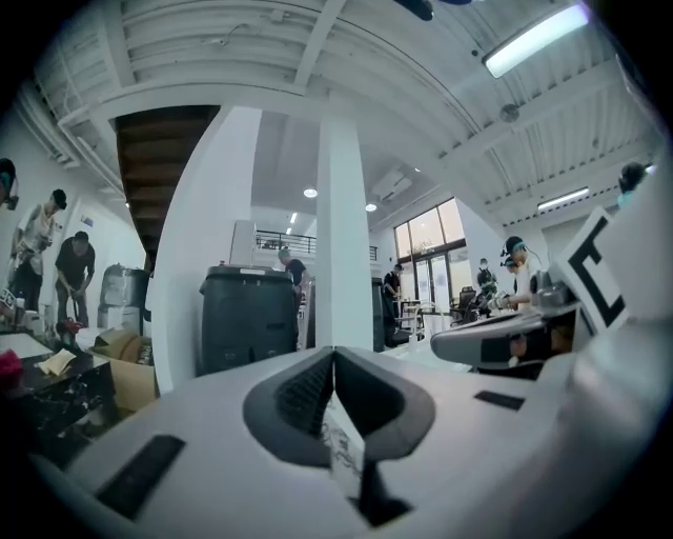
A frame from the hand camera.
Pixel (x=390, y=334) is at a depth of 1.37m.
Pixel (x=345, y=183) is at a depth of 0.77m.
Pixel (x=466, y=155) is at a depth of 1.36m.
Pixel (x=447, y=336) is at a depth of 0.11m.
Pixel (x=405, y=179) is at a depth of 4.56m.
